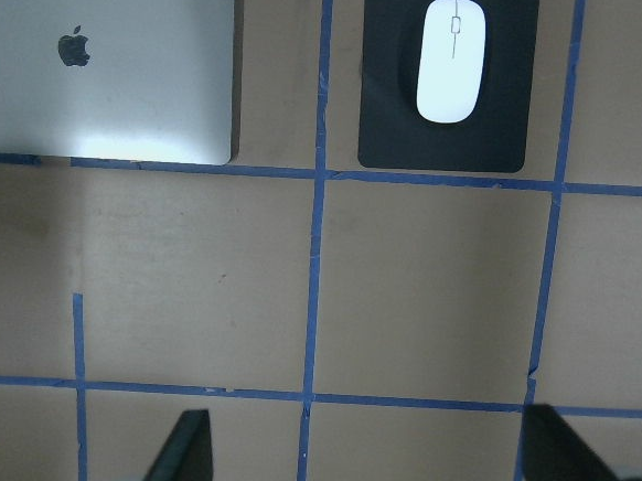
far object point [215, 417] vs point [578, 55]: Point [215, 417].
point [605, 405] depth: 554 mm.
point [196, 215] depth (from camera): 524 mm.
point [179, 286] distance to camera: 538 mm.
